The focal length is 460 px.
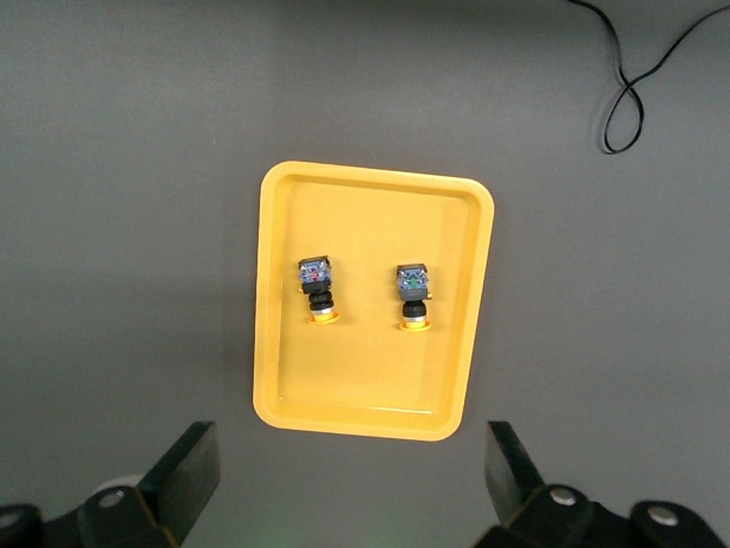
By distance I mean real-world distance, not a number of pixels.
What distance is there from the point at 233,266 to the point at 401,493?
0.386 meters

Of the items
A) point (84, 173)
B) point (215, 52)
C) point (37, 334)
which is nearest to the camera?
point (215, 52)

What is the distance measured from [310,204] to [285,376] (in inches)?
8.81

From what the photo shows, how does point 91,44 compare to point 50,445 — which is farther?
point 50,445

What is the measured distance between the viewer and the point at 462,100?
512mm

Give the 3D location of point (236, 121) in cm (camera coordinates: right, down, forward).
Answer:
(-14.6, -17.5, 52.4)

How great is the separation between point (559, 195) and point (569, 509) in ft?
1.620

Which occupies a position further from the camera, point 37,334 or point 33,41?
point 37,334

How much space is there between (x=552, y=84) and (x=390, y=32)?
0.189 m

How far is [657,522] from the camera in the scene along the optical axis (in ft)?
0.304

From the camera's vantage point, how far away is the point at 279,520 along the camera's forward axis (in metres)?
0.648

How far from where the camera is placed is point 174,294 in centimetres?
57.5

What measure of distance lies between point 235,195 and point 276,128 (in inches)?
3.65

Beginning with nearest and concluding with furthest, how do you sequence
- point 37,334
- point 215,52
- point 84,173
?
point 215,52 → point 84,173 → point 37,334

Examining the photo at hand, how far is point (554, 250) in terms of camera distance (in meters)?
0.549

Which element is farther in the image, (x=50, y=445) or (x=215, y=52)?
(x=50, y=445)

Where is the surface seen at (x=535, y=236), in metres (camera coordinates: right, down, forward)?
(0.205, -0.045, 0.545)

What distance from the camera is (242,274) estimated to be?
0.567 metres

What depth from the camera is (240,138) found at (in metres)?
0.528

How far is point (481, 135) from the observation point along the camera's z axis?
0.520 meters

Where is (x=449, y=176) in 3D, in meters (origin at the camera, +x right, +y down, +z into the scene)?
(0.098, -0.113, 0.531)

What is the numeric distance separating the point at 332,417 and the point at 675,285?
0.461m

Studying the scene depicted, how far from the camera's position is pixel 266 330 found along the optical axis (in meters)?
0.553
